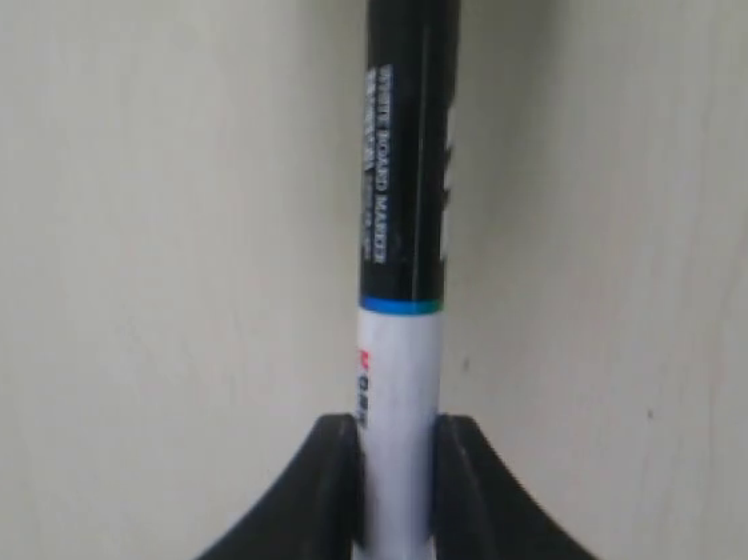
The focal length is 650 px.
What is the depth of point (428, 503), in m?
0.11
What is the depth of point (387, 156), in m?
0.10
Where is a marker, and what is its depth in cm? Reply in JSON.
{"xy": [414, 34], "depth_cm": 9.4}
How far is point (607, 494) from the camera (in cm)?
15.7
